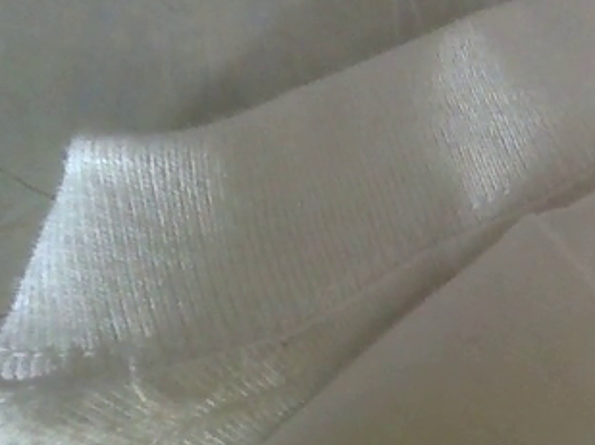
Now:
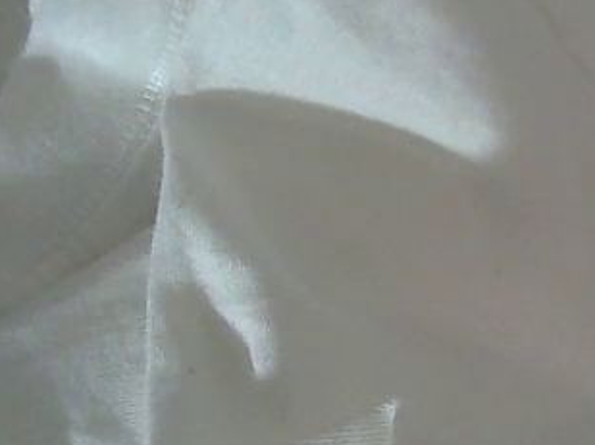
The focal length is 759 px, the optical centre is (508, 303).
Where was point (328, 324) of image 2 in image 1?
out of view
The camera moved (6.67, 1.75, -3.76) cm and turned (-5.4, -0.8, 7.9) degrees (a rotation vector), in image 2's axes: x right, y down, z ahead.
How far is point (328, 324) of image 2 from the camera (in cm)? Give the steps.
Match in image 1: out of view, so can't triangulate
Depth ≈ 13.6 cm
